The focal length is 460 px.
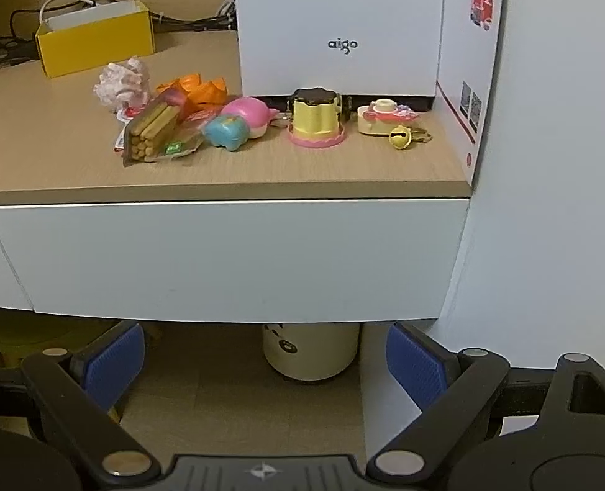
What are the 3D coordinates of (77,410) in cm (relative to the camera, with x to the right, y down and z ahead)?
(-3.6, 2.8, 6.5)

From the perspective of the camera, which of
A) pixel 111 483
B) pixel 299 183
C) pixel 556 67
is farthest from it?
pixel 299 183

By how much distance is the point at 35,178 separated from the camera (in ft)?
1.263

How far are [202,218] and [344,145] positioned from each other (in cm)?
14.6

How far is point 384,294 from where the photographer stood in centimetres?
44.6

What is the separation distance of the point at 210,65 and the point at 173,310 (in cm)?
36.2

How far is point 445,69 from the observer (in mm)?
411

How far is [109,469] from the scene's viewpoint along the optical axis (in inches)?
2.09

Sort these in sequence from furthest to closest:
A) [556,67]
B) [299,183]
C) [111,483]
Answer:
[299,183]
[556,67]
[111,483]

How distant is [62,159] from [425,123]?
0.375 metres

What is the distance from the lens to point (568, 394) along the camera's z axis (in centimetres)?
7.3

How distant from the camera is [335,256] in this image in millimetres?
414

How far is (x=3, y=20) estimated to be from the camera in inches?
28.54

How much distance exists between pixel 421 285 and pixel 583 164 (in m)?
0.241

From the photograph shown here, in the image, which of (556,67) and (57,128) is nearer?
(556,67)

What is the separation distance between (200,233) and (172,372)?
32.76 inches

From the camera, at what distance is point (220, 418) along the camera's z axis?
1.023 meters

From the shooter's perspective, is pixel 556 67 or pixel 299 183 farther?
pixel 299 183

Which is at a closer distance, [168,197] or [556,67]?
[556,67]

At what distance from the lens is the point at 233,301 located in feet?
1.481

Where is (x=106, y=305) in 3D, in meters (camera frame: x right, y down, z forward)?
(-0.209, 0.067, 0.458)

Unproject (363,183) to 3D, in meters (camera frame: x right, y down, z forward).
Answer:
(0.051, -0.051, 0.372)

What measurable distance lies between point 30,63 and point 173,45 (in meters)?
0.293
